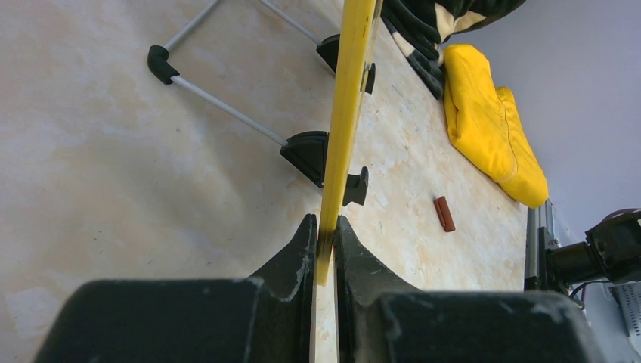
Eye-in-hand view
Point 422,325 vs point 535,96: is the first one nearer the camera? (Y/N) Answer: Y
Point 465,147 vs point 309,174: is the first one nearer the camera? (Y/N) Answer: N
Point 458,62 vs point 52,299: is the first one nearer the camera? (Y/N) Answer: N
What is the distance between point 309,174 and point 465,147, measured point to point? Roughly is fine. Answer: ~0.36 m
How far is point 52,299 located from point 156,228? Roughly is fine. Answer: ~0.05 m
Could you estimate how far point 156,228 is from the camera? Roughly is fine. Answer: ~0.16 m
